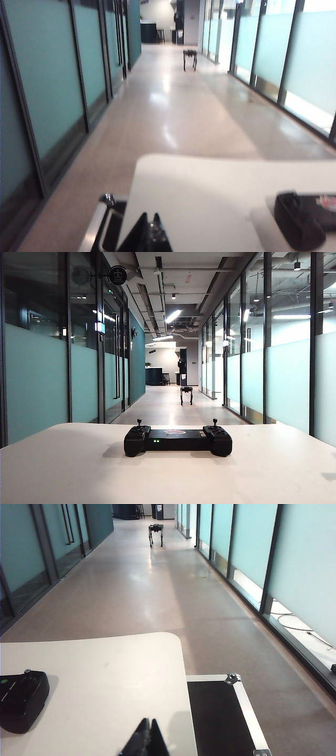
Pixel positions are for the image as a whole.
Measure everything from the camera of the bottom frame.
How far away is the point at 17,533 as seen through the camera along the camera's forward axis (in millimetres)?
2429

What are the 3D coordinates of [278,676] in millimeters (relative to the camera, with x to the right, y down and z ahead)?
(701, 311, 1565)

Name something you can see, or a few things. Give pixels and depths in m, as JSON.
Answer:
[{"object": "robot dog", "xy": [156, 528], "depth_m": 5.868}]

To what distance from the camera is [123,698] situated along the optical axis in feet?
1.36

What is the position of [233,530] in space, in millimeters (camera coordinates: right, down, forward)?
(781, -1232, 3007)

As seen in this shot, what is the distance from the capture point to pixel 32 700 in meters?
0.36

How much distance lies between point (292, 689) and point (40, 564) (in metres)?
3.01

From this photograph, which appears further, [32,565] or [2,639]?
[32,565]

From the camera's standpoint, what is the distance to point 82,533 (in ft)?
15.20

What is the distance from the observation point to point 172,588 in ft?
10.28

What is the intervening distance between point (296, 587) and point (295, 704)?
0.84 meters

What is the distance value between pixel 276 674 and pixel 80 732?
149.7 cm

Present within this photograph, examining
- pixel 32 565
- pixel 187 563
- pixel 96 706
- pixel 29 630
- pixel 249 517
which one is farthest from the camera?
pixel 187 563

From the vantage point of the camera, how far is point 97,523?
18.361 ft

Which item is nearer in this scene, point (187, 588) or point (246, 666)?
point (246, 666)

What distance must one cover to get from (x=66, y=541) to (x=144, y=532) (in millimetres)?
3290

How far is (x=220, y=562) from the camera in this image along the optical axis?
3.73 metres

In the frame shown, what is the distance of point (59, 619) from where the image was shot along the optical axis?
2338 mm
